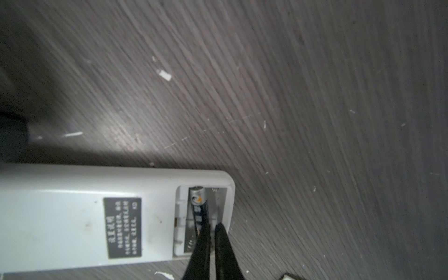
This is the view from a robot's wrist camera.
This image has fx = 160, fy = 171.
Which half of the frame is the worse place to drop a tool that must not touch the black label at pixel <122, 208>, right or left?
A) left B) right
A
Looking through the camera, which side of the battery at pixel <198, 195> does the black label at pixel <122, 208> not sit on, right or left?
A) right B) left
A
